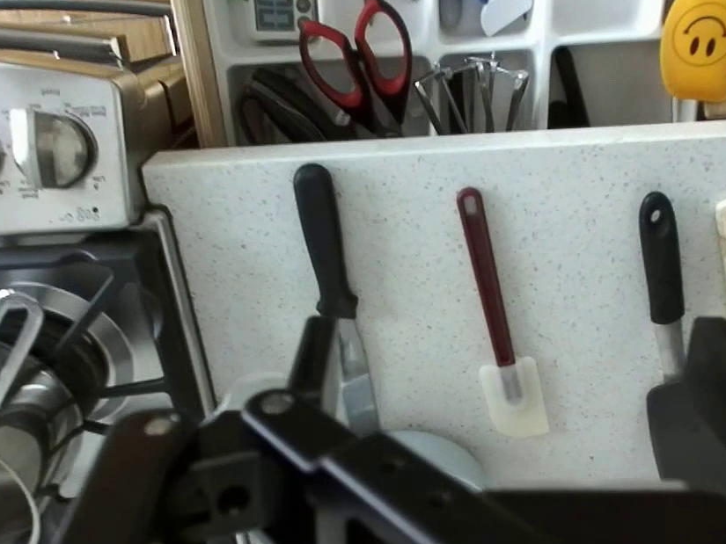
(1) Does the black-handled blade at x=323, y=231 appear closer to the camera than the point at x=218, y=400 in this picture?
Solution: yes
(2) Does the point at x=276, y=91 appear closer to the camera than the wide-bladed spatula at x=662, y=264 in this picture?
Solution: no
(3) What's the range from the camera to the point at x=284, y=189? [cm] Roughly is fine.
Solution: The point at x=284, y=189 sits about 49 cm away.
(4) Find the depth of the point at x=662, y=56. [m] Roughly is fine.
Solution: About 0.54 m from the camera.
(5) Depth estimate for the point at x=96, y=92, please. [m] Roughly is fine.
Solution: Somewhere near 0.46 m.
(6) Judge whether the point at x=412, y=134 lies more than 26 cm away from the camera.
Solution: yes
